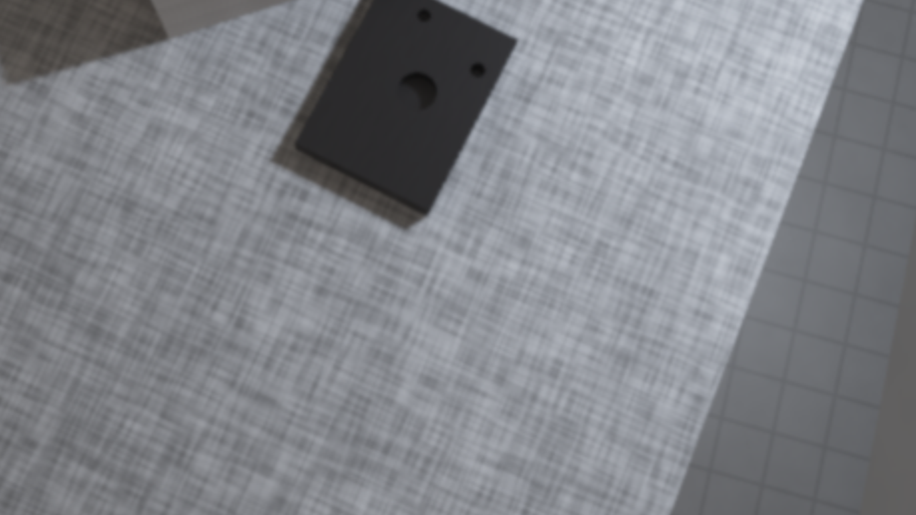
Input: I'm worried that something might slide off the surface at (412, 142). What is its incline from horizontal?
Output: 0 degrees.
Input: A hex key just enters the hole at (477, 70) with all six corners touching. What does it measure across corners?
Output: 0.8 centimeters.
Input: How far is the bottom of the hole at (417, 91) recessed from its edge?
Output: 0.9 centimeters.
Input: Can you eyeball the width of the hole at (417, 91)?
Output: 2.1 centimeters.
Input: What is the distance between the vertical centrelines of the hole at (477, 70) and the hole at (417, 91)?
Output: 3.4 centimeters.
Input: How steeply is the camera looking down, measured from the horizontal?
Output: 80 degrees.
